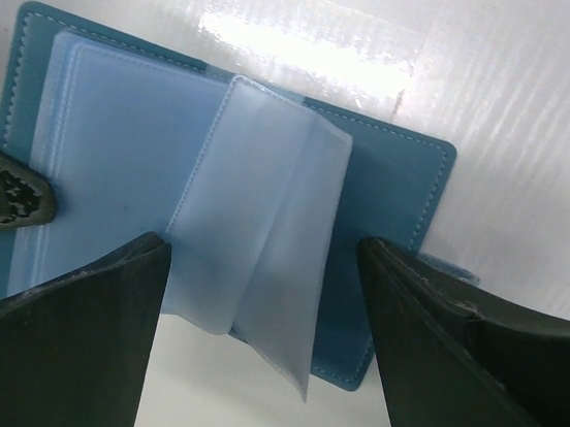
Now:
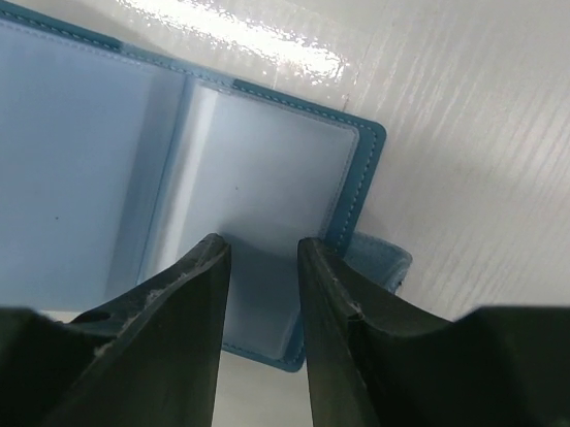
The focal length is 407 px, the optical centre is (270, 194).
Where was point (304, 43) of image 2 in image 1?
[357, 45]
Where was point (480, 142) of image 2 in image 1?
[546, 142]
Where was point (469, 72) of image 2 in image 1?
[532, 68]
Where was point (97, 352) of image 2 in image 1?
on the gripper
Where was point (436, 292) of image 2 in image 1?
hidden
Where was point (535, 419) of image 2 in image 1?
on the gripper
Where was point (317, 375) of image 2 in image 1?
on the gripper
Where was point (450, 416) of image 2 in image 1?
on the gripper
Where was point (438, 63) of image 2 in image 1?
[497, 59]
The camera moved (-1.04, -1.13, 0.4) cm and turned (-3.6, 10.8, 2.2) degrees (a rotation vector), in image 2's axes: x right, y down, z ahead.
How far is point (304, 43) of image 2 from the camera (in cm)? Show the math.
Match in image 1: (357, 45)
Lens distortion: small
With the camera's turn undone = (357, 45) rotated by (3.6, -10.8, -2.2) degrees = (274, 17)
Disparity in x = 274 - 304 = -30 px
Pixels from centre = 274 - 270 = 4 px
Depth = (focal length * move right - pixels from centre * move ahead) / disparity = (407 * (-1.04) - 4 * 0.4) / (-30) = (-423.28 - 1.6) / (-30) = -424.88 / (-30) = 14.2 cm
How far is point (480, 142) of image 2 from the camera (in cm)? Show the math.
Match in image 1: (546, 142)
Lens distortion: small
With the camera's turn undone = (546, 142) rotated by (3.6, -10.8, -2.2) degrees = (445, 114)
Disparity in x = 445 - 480 = -35 px
Pixels from centre = 445 - 270 = 175 px
Depth = (focal length * move right - pixels from centre * move ahead) / disparity = (407 * (-1.04) - 175 * 0.4) / (-35) = (-423.28 - 70) / (-35) = -493.28 / (-35) = 14.1 cm
